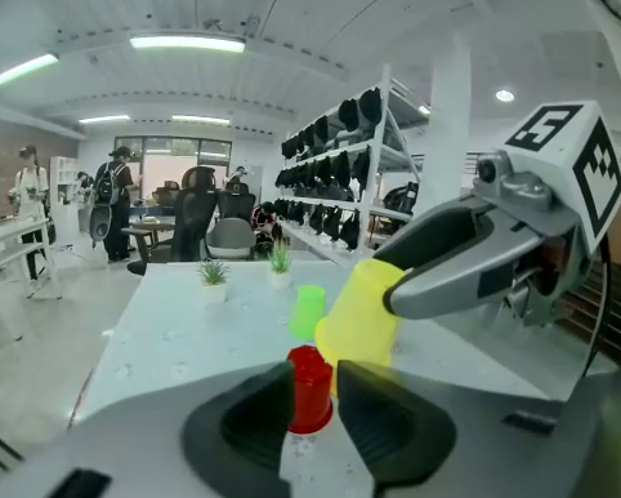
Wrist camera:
The z-distance from the camera to the red cup at (308, 390) is 0.148 m.
From the lens, the spot at pixel (177, 230) is about 1.119 m away.
Along the camera's viewing axis, the spot at pixel (396, 263) is 0.169 m out.
The range from the camera to the spot at pixel (299, 435) is 0.149 m.
From the viewpoint of this photo, the spot at pixel (430, 174) is 1.254 m away.
